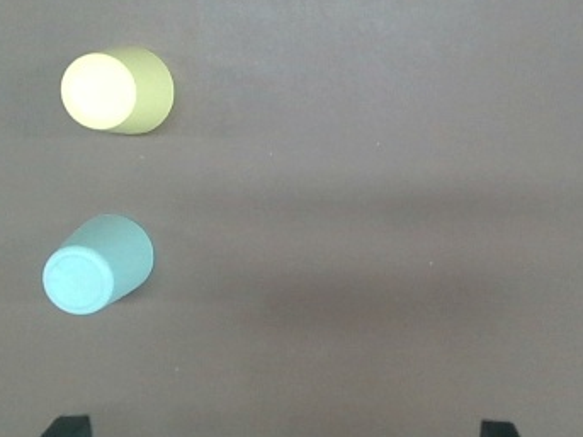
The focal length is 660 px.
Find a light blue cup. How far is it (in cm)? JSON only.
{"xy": [106, 257], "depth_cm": 51.6}
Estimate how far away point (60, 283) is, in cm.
51.1
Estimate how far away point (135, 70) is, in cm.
50.4
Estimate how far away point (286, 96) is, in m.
0.570
